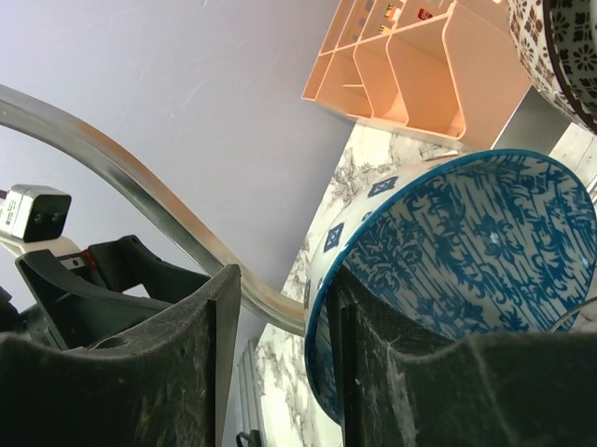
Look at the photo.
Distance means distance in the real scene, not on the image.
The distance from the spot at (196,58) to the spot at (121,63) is 3.9 inches.
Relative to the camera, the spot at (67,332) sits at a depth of 9.7 inches.
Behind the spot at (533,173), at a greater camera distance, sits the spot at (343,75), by 12.0 inches.
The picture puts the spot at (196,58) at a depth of 20.1 inches.
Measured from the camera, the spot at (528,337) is 1.4 inches away.
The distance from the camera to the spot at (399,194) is 4.3 inches.
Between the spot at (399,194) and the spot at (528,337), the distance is 3.0 inches.
